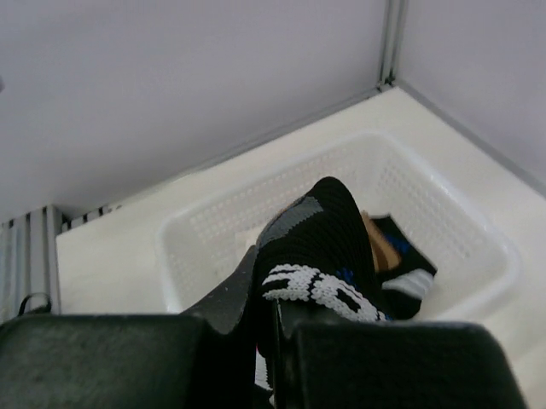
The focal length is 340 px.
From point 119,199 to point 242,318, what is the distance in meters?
0.636

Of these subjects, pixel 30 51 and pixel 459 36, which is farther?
pixel 459 36

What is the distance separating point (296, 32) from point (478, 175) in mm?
381

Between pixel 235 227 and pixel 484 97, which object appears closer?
pixel 235 227

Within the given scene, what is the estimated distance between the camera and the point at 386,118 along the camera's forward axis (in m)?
0.619

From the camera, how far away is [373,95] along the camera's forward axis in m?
0.697

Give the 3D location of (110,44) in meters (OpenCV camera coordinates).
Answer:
(-0.232, -0.232, 0.471)

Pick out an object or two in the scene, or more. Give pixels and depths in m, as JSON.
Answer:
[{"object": "black sock", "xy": [320, 231], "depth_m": 0.121}]

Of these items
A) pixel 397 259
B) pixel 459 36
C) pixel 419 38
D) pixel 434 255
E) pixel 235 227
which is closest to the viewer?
pixel 397 259

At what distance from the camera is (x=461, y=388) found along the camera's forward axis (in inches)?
1.20

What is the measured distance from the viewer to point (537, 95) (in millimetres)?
460

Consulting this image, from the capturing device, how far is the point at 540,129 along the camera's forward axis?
1.563ft

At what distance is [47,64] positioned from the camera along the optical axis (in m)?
0.456

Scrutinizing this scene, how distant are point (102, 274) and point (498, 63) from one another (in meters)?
0.674

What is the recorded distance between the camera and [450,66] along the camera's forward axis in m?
0.573

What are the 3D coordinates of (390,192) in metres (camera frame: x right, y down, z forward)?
(0.165, -0.021, 0.470)

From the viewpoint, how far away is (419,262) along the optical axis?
0.391 metres

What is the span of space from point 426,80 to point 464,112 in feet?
0.331
